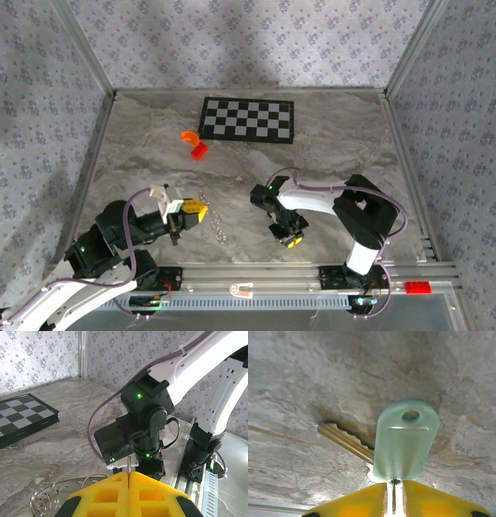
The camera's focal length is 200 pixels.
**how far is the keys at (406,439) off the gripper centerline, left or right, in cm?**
0.4 cm to the right

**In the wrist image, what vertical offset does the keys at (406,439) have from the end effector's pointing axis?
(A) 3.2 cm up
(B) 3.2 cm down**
A

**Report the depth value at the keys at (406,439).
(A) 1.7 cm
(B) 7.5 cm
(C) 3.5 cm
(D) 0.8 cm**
B

